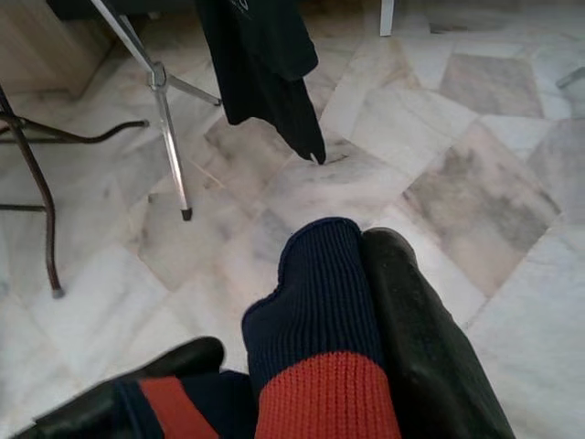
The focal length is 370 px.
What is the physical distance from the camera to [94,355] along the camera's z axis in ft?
2.93

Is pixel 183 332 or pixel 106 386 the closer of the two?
pixel 106 386

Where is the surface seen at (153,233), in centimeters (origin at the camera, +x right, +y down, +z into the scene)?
(-39.2, 5.0, 104.1)

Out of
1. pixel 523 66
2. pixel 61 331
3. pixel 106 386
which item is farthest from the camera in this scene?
pixel 523 66

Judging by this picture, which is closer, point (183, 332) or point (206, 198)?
point (183, 332)

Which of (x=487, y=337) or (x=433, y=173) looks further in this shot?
(x=433, y=173)

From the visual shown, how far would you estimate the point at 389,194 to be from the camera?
976 millimetres

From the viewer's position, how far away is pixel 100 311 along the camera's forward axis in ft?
3.11

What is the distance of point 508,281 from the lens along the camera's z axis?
0.82m

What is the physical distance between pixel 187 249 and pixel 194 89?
47.9 cm

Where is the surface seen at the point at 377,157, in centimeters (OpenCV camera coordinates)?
(24.2, -16.5, 104.3)

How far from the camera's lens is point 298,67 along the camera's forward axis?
1.927 feet

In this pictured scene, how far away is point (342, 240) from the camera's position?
83 mm

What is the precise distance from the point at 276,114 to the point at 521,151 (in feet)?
2.21

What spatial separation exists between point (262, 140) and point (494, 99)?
2.298 ft

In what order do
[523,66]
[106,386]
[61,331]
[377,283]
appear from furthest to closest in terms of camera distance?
1. [523,66]
2. [61,331]
3. [106,386]
4. [377,283]

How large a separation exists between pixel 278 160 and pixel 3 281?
2.815 feet

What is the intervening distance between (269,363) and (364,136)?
1.08 m

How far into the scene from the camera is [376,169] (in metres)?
1.02

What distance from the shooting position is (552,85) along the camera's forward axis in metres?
1.08

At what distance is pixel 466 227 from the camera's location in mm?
897

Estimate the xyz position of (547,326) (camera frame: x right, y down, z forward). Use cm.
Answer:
(52.9, 22.9, 75.9)

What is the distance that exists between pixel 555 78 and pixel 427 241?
0.68 metres
